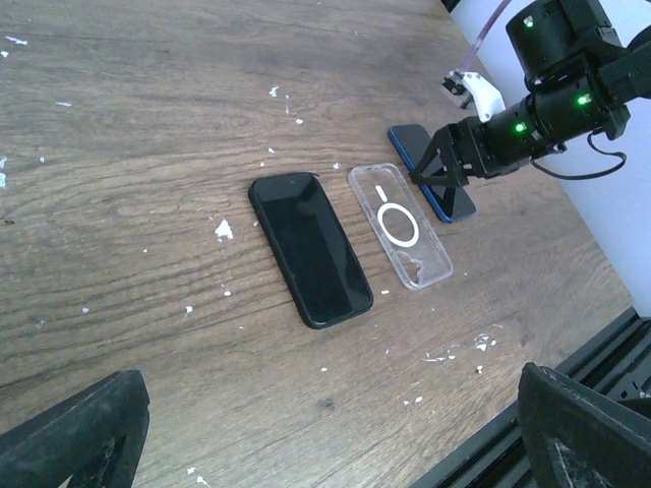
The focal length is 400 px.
### Which one is more in the foreground, pixel (x=510, y=334) or pixel (x=115, y=261)?
Pixel (x=115, y=261).

### What's the depth of pixel (x=50, y=323) in this frame in inches?
10.2 in.

### I want to know how far pixel (x=144, y=404) is from the camera. In inches, please.
3.8 in.

